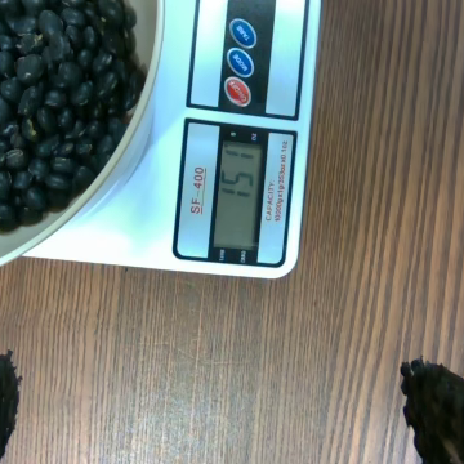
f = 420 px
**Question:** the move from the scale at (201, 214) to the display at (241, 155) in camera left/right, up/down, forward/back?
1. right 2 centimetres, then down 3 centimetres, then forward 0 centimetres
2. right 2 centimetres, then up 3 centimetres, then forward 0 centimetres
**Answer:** 2

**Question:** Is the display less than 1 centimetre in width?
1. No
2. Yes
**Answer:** 1

